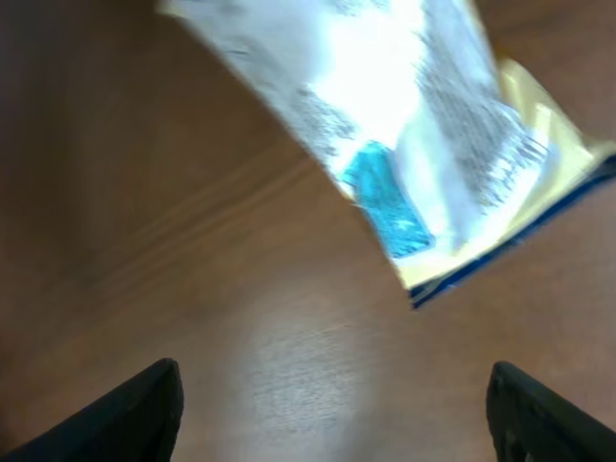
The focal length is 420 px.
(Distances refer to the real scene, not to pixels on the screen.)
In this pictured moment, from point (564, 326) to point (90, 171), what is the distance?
13.74 inches

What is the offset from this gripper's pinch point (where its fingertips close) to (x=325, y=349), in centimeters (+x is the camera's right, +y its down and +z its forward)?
(0.8, 5.4, 21.7)

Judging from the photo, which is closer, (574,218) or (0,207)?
(574,218)

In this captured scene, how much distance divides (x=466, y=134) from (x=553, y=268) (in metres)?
0.104

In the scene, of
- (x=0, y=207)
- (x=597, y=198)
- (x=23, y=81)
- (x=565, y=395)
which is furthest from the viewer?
(x=0, y=207)

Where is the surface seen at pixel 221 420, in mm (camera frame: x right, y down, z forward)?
(-82, 181, 402)

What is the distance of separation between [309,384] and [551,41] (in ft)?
0.923

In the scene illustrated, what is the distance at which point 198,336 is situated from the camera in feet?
1.196

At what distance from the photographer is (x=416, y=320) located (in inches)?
10.62

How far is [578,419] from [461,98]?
0.140 metres

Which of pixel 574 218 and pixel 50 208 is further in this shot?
pixel 50 208

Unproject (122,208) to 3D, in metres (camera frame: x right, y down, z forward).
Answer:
(-0.145, -0.018, 0.336)

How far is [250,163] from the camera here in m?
0.272

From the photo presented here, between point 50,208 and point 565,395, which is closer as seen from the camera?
point 565,395

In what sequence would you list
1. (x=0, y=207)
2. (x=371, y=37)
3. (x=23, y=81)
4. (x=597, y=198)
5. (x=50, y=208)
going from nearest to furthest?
(x=371, y=37)
(x=597, y=198)
(x=23, y=81)
(x=50, y=208)
(x=0, y=207)

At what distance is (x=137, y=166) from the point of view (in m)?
0.312

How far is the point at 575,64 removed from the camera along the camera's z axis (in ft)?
0.594

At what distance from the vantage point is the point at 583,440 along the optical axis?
0.191 feet

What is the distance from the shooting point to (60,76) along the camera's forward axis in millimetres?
307

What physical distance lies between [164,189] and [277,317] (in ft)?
0.414

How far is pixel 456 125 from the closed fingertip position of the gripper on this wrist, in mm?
126

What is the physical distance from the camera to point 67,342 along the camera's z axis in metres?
0.453

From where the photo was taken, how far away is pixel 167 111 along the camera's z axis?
282 mm

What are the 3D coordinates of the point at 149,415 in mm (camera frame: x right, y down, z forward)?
(-30, 35, 81)

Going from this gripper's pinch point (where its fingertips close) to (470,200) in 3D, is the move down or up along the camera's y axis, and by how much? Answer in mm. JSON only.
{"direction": "up", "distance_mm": 48}

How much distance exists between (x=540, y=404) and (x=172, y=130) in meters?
0.272

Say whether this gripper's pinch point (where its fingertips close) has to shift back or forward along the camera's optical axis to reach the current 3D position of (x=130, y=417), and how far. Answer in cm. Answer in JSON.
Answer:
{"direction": "back", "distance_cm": 2.1}
